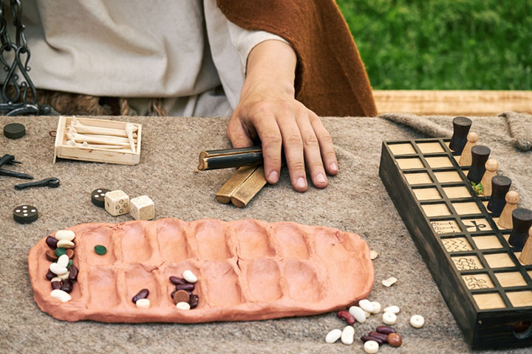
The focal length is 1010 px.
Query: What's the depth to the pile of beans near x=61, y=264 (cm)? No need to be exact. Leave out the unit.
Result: 116
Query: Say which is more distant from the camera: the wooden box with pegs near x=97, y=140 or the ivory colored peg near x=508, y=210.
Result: wooden box with pegs
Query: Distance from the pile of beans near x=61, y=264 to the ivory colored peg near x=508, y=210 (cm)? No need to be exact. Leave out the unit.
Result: 53
